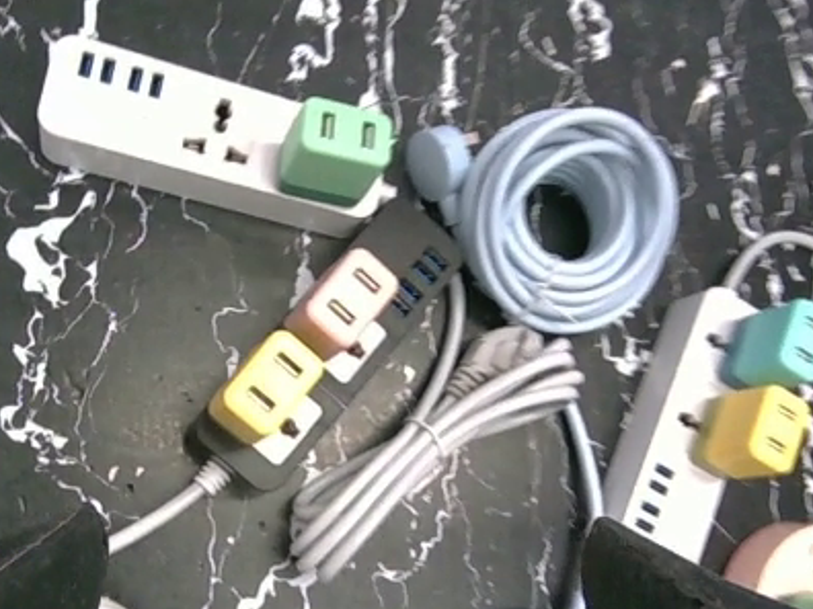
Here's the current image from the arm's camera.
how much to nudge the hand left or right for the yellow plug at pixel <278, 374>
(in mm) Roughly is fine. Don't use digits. Left: twenty-seven millimetres
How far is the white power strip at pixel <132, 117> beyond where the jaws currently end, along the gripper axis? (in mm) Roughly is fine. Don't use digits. Two hundred fifty-one millimetres
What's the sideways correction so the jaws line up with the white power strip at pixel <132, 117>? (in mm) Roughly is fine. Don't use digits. Left: ninety-seven millimetres
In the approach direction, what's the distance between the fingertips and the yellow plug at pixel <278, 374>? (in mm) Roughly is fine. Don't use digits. One hundred thirty-six millimetres
